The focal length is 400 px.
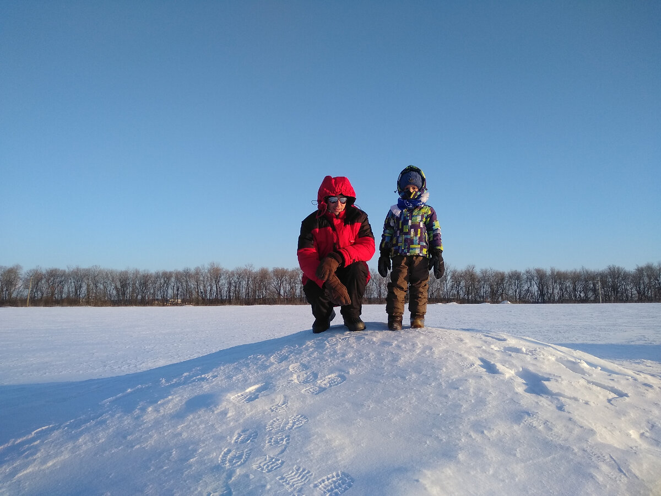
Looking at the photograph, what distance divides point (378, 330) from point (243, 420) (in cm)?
151

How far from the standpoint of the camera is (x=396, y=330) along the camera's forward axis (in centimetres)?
325

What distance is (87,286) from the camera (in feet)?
198

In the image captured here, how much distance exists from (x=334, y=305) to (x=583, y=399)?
6.14 ft

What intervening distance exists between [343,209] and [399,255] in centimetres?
68

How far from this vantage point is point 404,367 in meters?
2.45

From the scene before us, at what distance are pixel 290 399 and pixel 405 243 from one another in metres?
1.87

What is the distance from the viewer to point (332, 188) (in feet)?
11.0

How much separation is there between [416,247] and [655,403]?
1894 millimetres

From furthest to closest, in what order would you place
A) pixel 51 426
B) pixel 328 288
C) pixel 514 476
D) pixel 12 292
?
1. pixel 12 292
2. pixel 328 288
3. pixel 51 426
4. pixel 514 476

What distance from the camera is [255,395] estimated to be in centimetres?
222

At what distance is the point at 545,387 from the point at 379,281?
5816cm

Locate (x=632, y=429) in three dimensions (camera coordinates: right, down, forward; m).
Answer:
(1.48, 0.89, 1.94)

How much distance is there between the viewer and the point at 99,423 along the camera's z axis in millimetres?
2146

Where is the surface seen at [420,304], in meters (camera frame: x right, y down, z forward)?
(0.81, 0.51, 3.59)

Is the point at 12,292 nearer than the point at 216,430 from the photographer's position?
No

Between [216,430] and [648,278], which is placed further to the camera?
[648,278]

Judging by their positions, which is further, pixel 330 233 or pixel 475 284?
pixel 475 284

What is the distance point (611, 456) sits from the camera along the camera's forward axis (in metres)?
1.66

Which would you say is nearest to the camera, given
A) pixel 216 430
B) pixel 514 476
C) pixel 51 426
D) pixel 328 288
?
pixel 514 476

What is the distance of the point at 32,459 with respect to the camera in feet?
6.21

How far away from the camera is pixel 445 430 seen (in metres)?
1.80

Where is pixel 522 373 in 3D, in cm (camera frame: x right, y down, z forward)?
(118, 77, 244)
